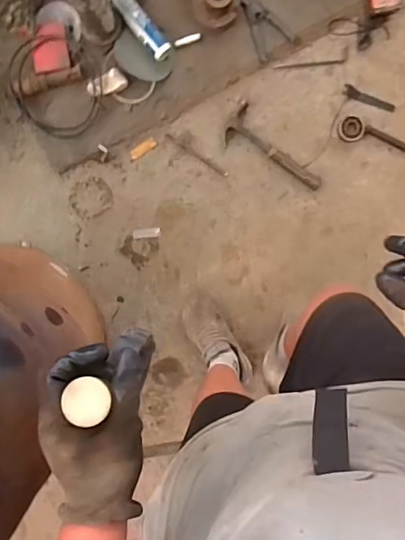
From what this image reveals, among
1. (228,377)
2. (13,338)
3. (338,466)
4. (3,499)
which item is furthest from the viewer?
(228,377)

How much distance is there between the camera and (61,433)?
38.7 centimetres

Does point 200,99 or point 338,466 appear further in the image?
point 200,99

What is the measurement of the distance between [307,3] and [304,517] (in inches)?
55.33

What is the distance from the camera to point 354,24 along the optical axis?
141.4 centimetres

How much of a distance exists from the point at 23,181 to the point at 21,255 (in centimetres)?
33.6

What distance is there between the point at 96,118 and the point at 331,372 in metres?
0.990

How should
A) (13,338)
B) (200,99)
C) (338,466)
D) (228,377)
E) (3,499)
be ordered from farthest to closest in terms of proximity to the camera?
(200,99), (228,377), (13,338), (3,499), (338,466)

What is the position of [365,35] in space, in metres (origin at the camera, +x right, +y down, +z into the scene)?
(0.450, -0.650, 1.423)

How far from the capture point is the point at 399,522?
0.307 meters

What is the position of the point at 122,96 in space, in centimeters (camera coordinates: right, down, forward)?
(-22.1, -47.4, 135.2)

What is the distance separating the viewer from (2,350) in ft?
2.297

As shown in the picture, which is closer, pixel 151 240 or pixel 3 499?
pixel 3 499

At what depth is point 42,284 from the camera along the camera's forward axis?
41.93 inches

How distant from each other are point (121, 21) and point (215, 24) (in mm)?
250

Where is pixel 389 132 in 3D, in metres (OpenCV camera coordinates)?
(0.526, -0.387, 1.437)

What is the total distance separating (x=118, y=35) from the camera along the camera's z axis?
4.338ft

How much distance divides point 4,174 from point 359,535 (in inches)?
51.41

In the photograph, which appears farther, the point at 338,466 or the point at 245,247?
the point at 245,247

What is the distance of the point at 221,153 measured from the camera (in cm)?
139.3

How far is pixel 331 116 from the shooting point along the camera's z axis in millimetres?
1423

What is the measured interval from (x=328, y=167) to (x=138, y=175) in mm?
540

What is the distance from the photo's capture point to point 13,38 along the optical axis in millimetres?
1336
